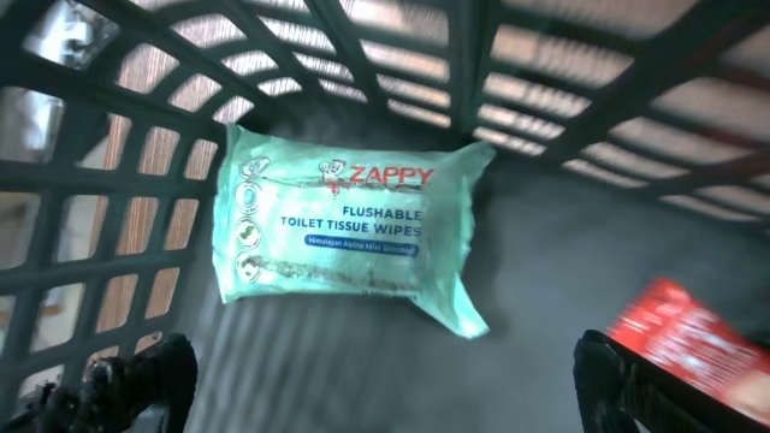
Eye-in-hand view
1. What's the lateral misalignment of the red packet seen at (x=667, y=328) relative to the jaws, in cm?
Around 11.4 cm to the right.
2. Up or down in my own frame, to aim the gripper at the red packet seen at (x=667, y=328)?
Move the gripper down.
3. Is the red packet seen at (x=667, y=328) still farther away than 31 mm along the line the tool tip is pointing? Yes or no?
yes
